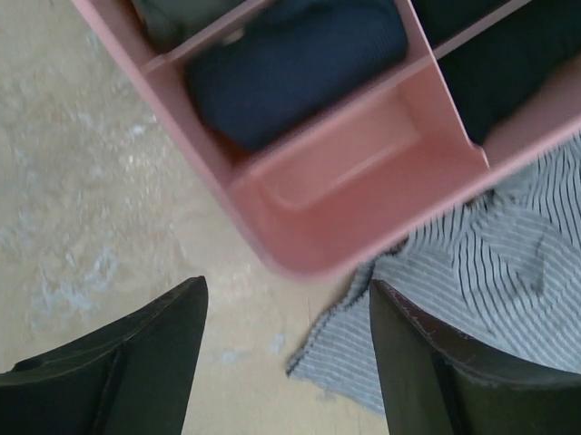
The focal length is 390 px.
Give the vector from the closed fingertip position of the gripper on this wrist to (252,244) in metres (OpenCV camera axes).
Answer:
(-0.016, -0.013, 0.032)

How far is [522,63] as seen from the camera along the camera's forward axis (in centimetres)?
19.5

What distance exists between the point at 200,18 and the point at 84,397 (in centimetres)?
16.7

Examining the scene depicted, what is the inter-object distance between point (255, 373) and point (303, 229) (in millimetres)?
142

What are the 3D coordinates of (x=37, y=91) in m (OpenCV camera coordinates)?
(-0.145, -0.073, 0.229)

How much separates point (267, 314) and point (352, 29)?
20.2cm

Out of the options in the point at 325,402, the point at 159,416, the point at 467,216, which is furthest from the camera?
the point at 325,402

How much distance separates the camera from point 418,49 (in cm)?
18.1

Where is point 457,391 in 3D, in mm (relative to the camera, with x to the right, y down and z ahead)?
(26, 27, 60)

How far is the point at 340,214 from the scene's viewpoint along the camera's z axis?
236mm

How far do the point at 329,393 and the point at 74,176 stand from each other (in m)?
0.256

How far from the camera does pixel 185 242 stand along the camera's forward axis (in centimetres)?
27.0

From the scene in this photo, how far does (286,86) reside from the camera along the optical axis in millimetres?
188

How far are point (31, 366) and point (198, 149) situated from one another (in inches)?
4.28

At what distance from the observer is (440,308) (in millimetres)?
311

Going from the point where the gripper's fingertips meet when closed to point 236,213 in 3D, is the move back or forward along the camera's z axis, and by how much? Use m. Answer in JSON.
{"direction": "forward", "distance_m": 0.024}

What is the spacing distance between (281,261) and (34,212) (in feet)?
0.557

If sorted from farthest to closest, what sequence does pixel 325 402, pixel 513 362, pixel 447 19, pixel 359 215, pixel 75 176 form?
pixel 325 402, pixel 75 176, pixel 359 215, pixel 447 19, pixel 513 362

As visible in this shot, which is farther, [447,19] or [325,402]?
[325,402]

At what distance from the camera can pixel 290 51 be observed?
7.34 inches

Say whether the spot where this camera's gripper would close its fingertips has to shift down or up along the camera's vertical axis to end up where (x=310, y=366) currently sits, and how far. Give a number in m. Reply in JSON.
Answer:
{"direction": "down", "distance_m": 0.096}

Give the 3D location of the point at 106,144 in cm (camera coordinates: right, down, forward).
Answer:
(-11.2, -4.5, 24.3)

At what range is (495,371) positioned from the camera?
62 millimetres

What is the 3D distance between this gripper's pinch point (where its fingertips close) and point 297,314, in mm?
159

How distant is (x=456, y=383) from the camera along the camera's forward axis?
6.1 cm

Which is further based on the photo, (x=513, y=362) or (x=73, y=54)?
(x=73, y=54)

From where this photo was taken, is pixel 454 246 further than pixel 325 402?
No
